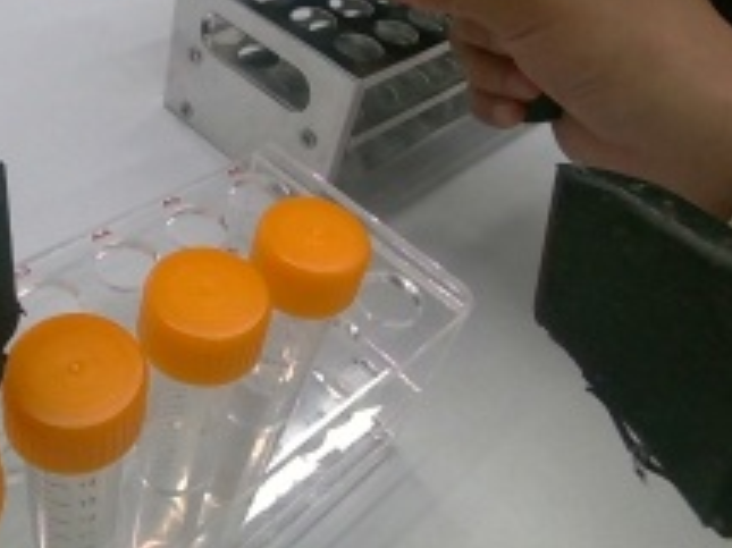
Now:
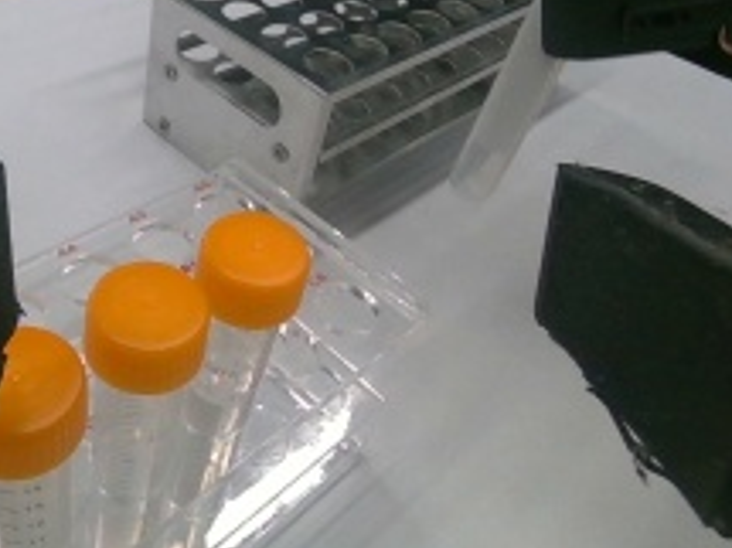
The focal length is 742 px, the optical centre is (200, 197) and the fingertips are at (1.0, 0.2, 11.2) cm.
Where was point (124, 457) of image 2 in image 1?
[166, 448]
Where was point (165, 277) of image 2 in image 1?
[223, 263]
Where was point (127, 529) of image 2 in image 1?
[164, 522]
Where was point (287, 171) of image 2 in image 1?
[316, 158]
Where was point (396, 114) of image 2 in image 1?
[425, 100]
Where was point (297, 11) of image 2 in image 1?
out of view
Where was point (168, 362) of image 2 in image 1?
[229, 352]
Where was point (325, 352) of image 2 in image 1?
[362, 342]
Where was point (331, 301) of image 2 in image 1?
[371, 290]
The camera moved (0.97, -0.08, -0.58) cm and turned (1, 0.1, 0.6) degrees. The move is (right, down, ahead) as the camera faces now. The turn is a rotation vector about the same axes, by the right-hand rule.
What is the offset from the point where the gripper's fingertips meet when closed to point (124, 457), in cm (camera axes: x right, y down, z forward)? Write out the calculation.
Match in image 1: (166, 448)
Lens distortion: small
With the camera's turn undone = (166, 448) rotated by (-1, -0.1, -0.6) degrees = (167, 463)
Parallax in x = 167 − 124 = 43 px
Pixels from centre = 167 − 200 = -33 px
Depth = (focal length × move right − pixels from centre × move ahead) ÷ parallax = (742 × 0.97 − (-33) × (-0.58)) ÷ 43 = (719.74 − 19.14) ÷ 43 = 700.6 ÷ 43 = 16.3 cm
Right of the camera = (x − centre x) × depth ÷ focal length = (124 − 200) × 16.3 ÷ 742 = -1.7 cm
Down from the camera = (y − centre y) × depth ÷ focal length = (457 − 197) × 16.3 ÷ 742 = 5.7 cm
Offset = (right, down, depth) − fingertips = (-1.7, 5.7, 16.3) − (1.0, 0.2, 11.2) = (-2.7, 5.5, 5.1) cm
Between the fingers? no
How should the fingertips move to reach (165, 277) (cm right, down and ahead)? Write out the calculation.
Match in image 1: (223, 263)
Lens distortion: small
With the camera's turn undone = (223, 263) rotated by (-1, -0.1, -0.6) degrees = (223, 276)
Parallax in x = 223 − 165 = 58 px
Pixels from centre = 223 − 200 = 23 px
Depth = (focal length × move right − pixels from centre × move ahead) ÷ parallax = (742 × 0.97 − 23 × (-0.58)) ÷ 58 = (719.74 − (-13.34)) ÷ 58 = 733.08 ÷ 58 = 12.6 cm
Right of the camera = (x − centre x) × depth ÷ focal length = (165 − 200) × 12.6 ÷ 742 = -0.6 cm
Down from the camera = (y − centre y) × depth ÷ focal length = (277 − 197) × 12.6 ÷ 742 = 1.4 cm
Offset = (right, down, depth) − fingertips = (-0.6, 1.4, 12.6) − (1.0, 0.2, 11.2) = (-1.6, 1.2, 1.4) cm
Between the fingers? maybe
